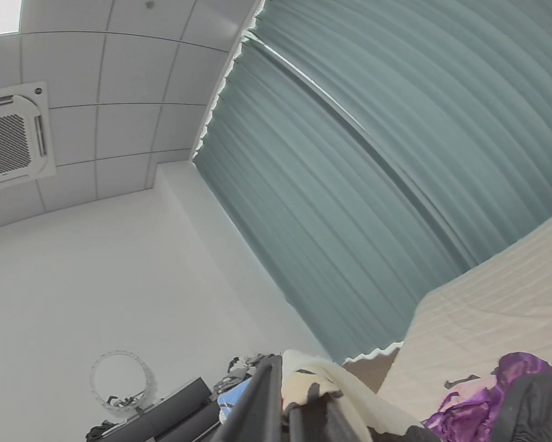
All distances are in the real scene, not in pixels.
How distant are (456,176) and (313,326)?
1772 mm

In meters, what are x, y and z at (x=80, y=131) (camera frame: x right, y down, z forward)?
(-1.669, -0.793, 1.638)

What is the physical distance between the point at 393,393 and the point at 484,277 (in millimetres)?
624

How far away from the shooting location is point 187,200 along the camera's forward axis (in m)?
2.492

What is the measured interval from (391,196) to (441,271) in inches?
23.17

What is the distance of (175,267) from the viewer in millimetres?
2332

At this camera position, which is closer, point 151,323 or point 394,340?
point 394,340

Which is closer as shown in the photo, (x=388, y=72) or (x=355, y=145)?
(x=388, y=72)

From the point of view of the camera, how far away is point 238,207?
2.489m

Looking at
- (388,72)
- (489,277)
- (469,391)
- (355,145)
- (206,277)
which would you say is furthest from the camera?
(206,277)

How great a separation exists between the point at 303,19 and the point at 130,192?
2.538 meters

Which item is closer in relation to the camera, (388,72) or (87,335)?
(388,72)

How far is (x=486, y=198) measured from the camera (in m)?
1.051

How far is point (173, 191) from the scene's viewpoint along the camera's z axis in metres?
2.463

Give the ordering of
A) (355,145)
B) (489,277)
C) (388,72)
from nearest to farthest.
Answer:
(489,277) < (388,72) < (355,145)

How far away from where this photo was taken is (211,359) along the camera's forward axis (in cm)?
194.8

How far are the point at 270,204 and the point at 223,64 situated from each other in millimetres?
1444

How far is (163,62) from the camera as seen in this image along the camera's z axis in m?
1.686

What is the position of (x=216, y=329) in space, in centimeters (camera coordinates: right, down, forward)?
(-57.7, 104.5, 214.8)

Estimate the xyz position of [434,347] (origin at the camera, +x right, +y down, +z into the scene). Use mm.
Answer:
(553, 432, 668)

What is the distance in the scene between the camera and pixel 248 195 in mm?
2345

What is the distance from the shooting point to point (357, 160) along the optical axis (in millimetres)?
1544

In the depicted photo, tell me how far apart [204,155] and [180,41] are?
1.290 m
